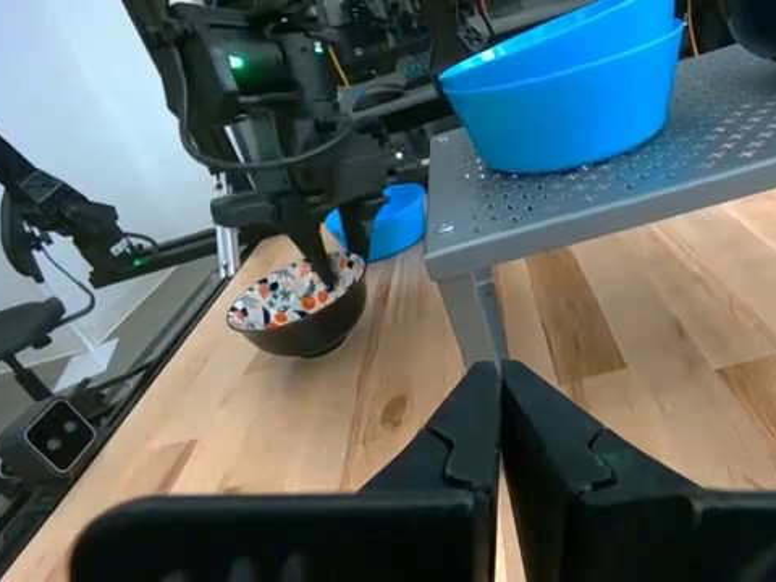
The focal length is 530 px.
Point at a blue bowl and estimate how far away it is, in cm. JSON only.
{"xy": [556, 122], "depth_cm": 23.2}
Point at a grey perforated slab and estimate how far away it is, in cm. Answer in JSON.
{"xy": [763, 130], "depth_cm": 22.9}
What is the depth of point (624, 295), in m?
0.394
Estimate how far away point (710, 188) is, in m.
0.204
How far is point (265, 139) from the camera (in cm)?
38.7
